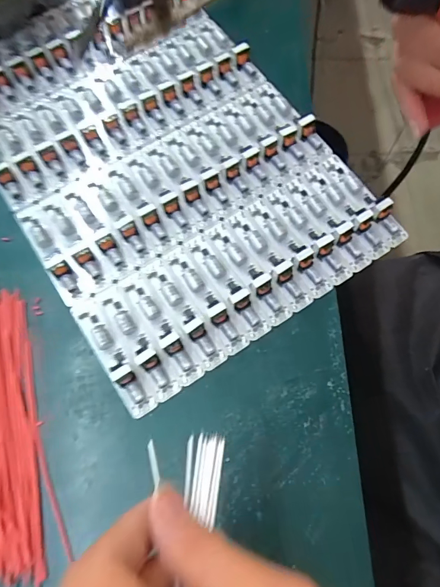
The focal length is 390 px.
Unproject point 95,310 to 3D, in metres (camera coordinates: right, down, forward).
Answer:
(-0.071, 0.011, 0.232)

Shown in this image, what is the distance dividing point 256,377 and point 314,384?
3.2cm

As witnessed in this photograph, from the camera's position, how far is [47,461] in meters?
0.204

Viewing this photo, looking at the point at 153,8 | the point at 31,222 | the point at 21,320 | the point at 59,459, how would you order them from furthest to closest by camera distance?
the point at 153,8 > the point at 31,222 > the point at 21,320 > the point at 59,459

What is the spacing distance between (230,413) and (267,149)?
0.543ft

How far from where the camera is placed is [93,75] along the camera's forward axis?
0.304m

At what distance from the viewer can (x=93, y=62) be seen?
30.7 cm

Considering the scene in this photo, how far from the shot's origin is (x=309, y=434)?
201mm

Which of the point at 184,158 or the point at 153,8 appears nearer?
the point at 184,158

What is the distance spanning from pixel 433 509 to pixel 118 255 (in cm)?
32.7

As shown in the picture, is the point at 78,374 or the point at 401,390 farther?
the point at 401,390

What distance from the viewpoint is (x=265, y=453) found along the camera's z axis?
199mm

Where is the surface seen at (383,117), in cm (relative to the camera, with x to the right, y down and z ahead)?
(46.5, -49.1, 111.9)

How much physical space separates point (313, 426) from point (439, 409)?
0.554 feet

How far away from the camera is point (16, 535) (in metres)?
0.183

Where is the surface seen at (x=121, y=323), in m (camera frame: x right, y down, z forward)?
(-0.053, 0.018, 0.221)

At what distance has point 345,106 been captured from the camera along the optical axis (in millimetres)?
1377

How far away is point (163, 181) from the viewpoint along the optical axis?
26.4 cm

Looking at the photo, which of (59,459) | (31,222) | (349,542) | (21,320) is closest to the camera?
(349,542)

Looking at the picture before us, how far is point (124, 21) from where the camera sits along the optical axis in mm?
313

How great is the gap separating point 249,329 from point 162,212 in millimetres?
89

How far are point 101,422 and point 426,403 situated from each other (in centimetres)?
25.7

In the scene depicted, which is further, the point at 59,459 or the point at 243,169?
the point at 243,169
